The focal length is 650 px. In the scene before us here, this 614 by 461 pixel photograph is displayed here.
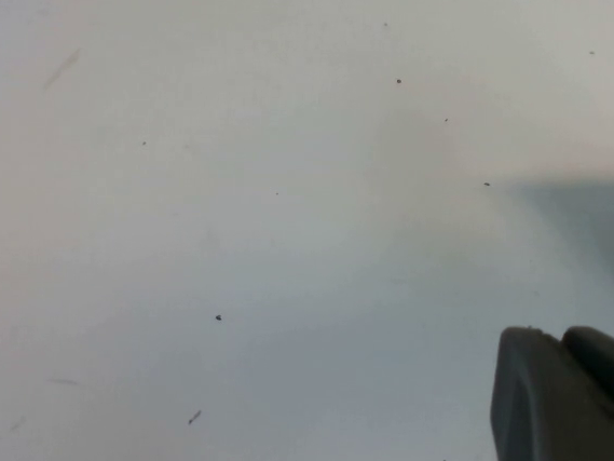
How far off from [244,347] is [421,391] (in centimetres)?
6.7

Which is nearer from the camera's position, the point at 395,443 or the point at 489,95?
the point at 395,443

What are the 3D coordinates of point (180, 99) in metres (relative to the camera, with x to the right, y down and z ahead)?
(-0.060, -0.062, 0.310)

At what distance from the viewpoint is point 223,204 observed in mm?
282

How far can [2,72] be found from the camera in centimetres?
33.0

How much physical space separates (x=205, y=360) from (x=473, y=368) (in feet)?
0.324

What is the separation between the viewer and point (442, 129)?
0.295 metres

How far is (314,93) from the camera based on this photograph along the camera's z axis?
1.039 ft

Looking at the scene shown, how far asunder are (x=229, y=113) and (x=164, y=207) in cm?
5.8

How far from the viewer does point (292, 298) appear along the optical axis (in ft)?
0.820

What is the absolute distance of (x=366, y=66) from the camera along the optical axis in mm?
320

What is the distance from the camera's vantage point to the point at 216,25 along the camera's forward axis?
34.6 centimetres

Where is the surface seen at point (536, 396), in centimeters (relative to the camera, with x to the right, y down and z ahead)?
(3.0, 2.2, 8.6)

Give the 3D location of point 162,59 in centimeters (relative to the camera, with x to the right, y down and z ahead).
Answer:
(-7.3, -8.6, 33.2)

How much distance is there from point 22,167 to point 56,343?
0.092m

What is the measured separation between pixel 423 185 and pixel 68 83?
18.2 centimetres

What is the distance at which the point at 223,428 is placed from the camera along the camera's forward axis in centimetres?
22.6

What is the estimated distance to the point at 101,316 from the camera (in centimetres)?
25.4

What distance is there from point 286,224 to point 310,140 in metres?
0.050
